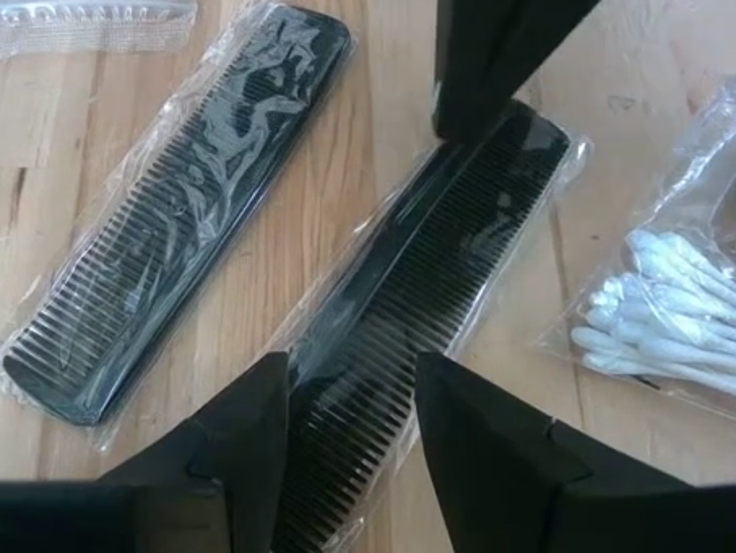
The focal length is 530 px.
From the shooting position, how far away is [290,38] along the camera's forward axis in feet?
0.491

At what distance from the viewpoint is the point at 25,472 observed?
0.106 m

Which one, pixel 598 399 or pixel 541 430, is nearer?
pixel 541 430

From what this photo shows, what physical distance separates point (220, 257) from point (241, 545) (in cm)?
7.7

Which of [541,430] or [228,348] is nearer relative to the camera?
[541,430]

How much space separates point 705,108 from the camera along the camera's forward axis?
154 mm

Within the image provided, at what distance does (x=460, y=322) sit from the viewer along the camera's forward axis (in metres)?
0.126

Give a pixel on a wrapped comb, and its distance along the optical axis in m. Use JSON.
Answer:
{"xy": [441, 313], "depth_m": 0.127}

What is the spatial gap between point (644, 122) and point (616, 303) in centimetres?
5.8

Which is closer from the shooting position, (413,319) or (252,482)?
(252,482)

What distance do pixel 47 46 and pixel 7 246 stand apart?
0.063m

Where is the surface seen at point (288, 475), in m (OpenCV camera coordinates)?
(-0.017, 0.043, 0.111)

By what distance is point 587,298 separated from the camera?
0.424 ft

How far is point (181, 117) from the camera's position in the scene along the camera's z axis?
0.457 ft

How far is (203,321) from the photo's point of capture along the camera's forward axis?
121 mm

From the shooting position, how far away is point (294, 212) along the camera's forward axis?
133 millimetres

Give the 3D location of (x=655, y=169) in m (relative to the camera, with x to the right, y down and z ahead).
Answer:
(0.074, -0.028, 0.146)

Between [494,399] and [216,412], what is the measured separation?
0.140 ft
